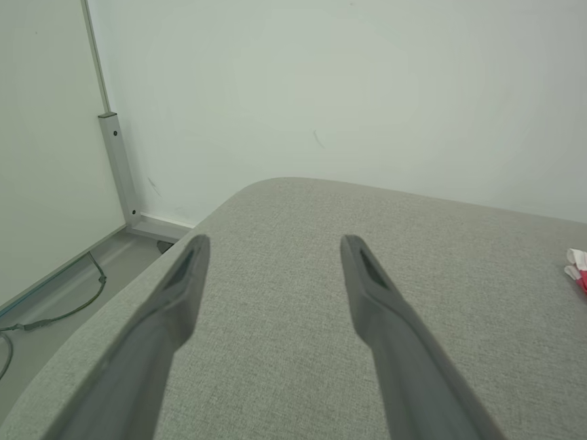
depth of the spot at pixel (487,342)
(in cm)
24.8
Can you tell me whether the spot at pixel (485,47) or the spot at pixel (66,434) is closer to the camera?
spot at pixel (66,434)
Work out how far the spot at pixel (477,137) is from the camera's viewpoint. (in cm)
56.6
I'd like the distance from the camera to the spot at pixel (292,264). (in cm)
32.4
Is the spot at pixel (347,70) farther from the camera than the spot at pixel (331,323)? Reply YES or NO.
YES.
